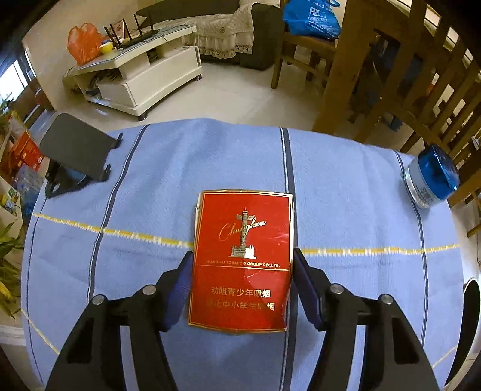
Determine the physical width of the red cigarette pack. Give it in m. Best guess: 0.061 m.
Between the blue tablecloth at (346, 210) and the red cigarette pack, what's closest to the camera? The red cigarette pack, I think.
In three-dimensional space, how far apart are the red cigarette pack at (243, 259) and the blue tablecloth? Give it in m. My estimate is 0.095 m.
